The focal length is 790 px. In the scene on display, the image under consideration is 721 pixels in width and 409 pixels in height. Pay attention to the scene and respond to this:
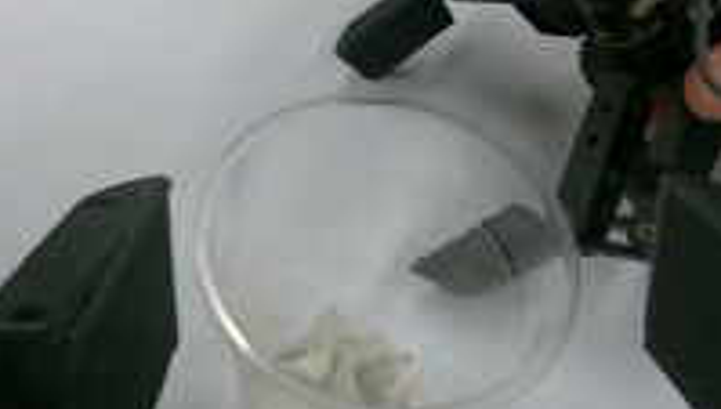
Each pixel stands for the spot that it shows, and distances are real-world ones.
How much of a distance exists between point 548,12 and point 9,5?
202 millimetres

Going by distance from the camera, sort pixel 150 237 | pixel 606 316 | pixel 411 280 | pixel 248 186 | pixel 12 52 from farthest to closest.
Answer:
pixel 12 52
pixel 606 316
pixel 411 280
pixel 248 186
pixel 150 237

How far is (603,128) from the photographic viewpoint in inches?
8.49

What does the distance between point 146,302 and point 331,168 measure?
0.311 ft

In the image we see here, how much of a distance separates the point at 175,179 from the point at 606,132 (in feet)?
0.447

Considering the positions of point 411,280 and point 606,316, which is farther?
point 606,316

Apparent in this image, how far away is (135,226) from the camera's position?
84 mm

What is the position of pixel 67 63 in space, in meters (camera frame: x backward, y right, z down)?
(-0.283, -0.107, -0.052)

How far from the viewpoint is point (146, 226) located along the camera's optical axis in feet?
0.281

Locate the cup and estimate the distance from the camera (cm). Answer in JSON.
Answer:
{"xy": [393, 280], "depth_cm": 22.1}

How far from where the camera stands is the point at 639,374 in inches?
9.50

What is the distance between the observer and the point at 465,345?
224 mm

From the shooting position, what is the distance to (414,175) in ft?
0.594

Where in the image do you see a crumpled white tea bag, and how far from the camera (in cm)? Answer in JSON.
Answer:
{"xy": [346, 370], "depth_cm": 21.8}

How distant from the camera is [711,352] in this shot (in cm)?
8.9

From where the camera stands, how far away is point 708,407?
91mm

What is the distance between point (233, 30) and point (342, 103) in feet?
0.513

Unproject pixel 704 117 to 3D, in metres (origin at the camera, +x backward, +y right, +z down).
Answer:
(-0.199, 0.087, -0.022)

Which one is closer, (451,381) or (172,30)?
(451,381)
